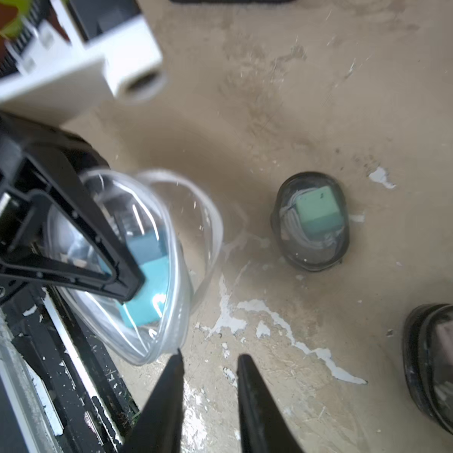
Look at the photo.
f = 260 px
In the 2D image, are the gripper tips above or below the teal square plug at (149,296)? The gripper tips appear below the teal square plug at (149,296) in the 2D image.
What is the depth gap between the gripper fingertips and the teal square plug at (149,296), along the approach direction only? 1.8 inches or so.
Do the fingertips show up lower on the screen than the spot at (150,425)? No.
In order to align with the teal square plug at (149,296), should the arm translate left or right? My answer: left.
